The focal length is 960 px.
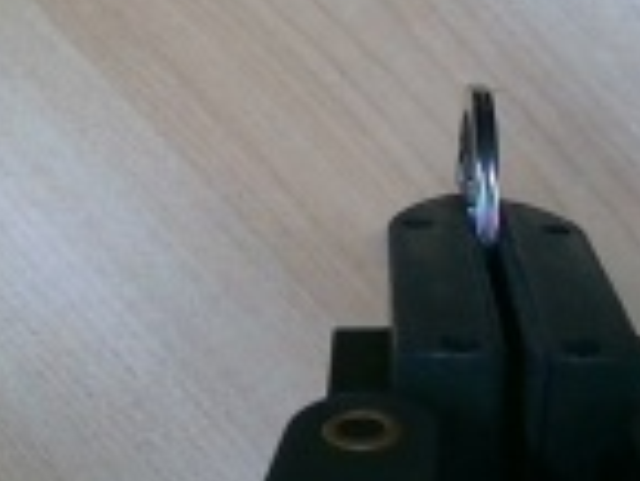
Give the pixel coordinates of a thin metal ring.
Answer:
(478,161)

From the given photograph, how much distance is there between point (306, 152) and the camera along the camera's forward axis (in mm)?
193

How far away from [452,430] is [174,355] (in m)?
0.121

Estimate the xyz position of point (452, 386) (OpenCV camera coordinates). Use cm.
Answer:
(1.1, 1.2, 7.8)

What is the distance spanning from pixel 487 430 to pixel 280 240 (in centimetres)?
11.7

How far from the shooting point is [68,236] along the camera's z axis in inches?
7.84

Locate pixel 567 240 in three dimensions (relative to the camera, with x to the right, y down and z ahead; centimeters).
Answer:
(2.5, 0.0, 9.6)

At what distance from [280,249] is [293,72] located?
0.118 ft

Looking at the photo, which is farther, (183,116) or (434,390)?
(183,116)

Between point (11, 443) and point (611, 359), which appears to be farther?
point (11, 443)

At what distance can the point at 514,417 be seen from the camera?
0.266 ft

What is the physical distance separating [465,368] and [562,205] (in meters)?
0.113

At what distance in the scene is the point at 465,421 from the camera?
7.8 centimetres

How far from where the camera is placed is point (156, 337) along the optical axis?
19.4 centimetres

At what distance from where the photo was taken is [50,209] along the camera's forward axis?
0.200 m

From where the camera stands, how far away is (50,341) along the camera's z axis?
0.646 ft

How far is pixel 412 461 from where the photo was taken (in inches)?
2.70
